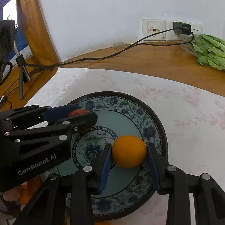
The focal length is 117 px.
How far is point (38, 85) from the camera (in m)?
0.293
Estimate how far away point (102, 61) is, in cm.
30.1
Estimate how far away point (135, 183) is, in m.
0.110
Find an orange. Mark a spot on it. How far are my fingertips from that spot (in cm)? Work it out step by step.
Where the fingertips would meet: at (130, 149), depth ≈ 12.9 cm
Orange: at (129, 154), depth ≈ 10.2 cm
Forward = object depth − fingertip depth = 10.2 − 12.9 = -2.7 cm
Right of the fingertips ≈ -0.1 cm
Down from the fingertips ≈ -0.3 cm
Distance = √(forward² + right² + down²) = √((-2.7)² + (-0.1)² + (-0.3)²) = 2.7 cm
